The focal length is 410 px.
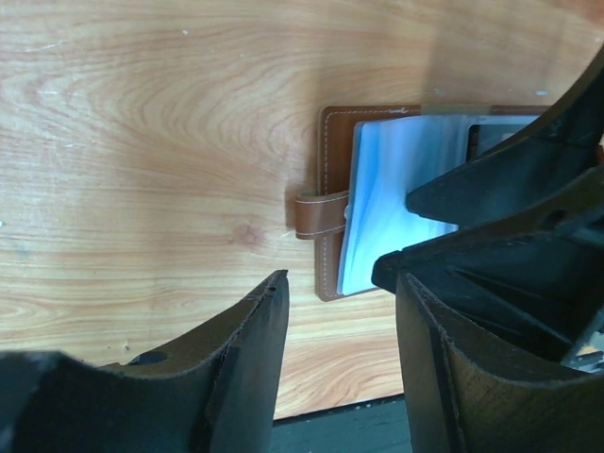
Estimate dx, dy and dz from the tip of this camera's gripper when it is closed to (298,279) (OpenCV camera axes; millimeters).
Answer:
(-16, 9, 70)

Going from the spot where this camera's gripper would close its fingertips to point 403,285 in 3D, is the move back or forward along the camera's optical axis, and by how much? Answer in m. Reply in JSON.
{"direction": "back", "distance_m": 0.022}

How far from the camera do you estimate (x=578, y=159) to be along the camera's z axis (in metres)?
0.170

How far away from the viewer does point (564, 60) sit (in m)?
0.236

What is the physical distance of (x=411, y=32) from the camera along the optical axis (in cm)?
19.6

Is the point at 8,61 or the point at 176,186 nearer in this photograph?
the point at 8,61

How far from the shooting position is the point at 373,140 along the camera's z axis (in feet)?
0.620

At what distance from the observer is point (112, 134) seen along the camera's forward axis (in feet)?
0.549

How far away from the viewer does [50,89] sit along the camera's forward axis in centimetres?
15.6

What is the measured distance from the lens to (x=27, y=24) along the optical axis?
14.8 centimetres

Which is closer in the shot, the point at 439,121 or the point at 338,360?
the point at 439,121

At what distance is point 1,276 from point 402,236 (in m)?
0.180

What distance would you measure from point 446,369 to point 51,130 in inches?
6.31

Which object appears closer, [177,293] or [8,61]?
[8,61]

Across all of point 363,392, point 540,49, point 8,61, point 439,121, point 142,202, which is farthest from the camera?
point 363,392

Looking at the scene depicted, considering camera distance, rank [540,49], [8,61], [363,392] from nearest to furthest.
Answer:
[8,61] → [540,49] → [363,392]

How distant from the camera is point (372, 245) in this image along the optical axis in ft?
0.700

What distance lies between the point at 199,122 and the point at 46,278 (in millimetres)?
89

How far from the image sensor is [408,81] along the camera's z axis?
8.02 inches

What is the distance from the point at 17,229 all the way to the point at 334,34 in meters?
0.152

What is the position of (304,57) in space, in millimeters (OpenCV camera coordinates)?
(1, -75, 183)

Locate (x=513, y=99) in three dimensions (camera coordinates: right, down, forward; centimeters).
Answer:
(12.6, -7.6, 23.1)

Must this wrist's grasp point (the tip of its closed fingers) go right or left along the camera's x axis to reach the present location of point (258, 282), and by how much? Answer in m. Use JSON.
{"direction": "left", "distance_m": 0.036}

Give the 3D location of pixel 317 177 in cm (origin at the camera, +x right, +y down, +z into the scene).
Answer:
(0.8, -2.4, 20.4)

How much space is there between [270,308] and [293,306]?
0.116 meters

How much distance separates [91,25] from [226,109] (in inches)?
2.14

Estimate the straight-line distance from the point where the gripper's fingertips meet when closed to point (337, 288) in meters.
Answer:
0.073
